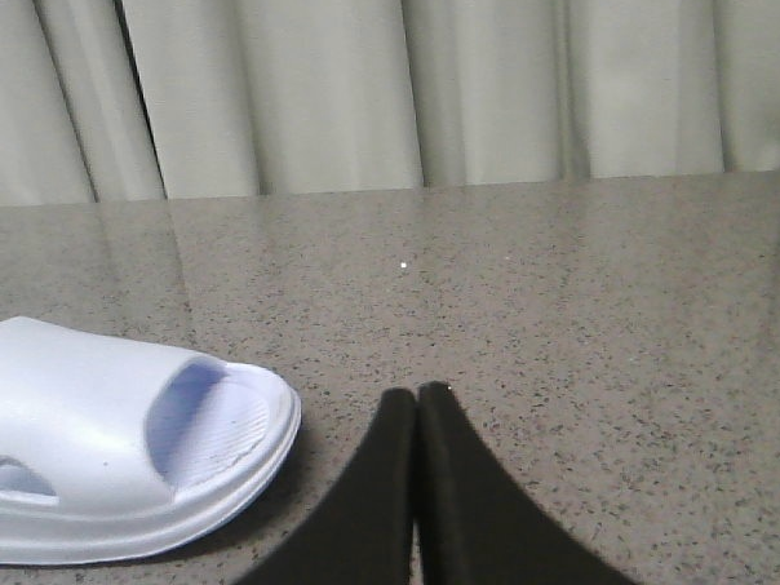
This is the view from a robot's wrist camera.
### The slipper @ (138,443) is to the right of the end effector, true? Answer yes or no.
no

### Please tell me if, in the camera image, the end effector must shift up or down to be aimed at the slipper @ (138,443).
down

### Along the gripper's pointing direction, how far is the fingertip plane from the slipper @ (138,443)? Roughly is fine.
8 cm

